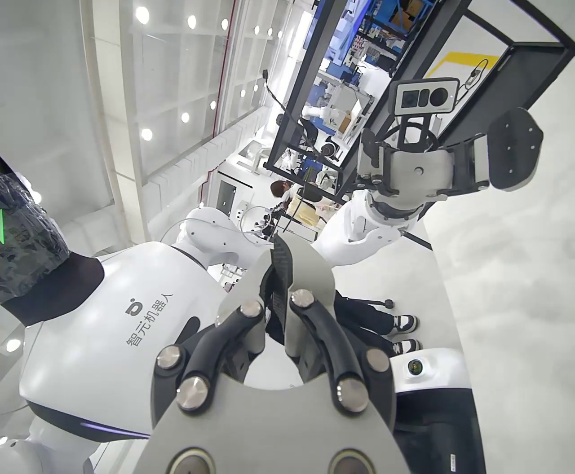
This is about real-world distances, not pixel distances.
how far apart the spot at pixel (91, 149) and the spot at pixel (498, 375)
Approximately 385.0 cm
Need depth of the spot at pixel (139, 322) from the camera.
Approximately 29.8 cm
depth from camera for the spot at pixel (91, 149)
Approximately 265.0 cm
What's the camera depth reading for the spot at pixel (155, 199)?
Approximately 369.6 cm
